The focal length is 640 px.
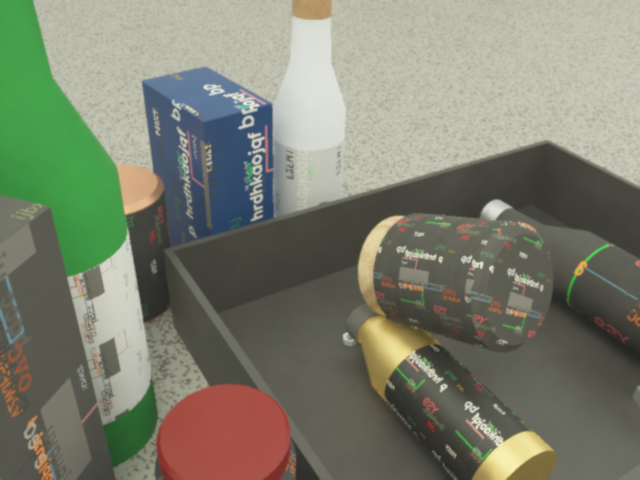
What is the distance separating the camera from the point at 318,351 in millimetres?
488

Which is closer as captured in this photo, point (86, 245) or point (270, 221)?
point (86, 245)

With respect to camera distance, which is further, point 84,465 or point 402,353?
point 402,353

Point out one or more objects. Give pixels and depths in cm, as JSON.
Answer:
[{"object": "jar", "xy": [459, 278], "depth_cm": 36.6}, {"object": "bottle", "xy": [588, 274], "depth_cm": 49.1}]

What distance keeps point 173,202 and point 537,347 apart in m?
0.315

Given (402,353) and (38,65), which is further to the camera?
(402,353)

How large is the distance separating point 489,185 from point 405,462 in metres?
0.310

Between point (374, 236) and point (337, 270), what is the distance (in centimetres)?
13.9

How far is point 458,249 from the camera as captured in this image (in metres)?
0.374

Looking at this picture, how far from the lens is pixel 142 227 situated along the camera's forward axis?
0.462m

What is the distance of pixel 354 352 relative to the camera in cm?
48.8

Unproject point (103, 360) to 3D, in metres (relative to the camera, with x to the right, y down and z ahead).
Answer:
(-0.120, 0.067, 0.355)

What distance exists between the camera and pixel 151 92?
49.4 centimetres

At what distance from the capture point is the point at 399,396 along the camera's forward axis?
1.339ft

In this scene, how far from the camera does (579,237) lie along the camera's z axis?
51.3cm

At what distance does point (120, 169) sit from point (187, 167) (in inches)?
2.05

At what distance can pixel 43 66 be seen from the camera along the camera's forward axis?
0.288 meters

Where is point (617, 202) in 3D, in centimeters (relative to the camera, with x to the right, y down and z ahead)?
(27.2, -3.4, 58.7)
